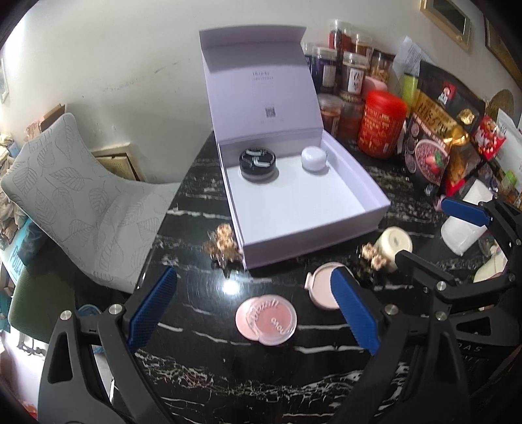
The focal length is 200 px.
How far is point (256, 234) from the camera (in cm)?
28.8
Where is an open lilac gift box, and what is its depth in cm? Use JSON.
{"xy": [364, 214], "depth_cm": 23.7}
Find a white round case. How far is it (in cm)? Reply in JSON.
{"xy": [313, 158], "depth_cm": 34.7}
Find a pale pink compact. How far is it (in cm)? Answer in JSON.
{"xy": [321, 288], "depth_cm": 21.3}
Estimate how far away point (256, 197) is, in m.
0.334
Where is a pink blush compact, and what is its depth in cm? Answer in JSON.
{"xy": [267, 318], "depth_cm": 18.5}
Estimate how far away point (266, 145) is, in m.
0.377
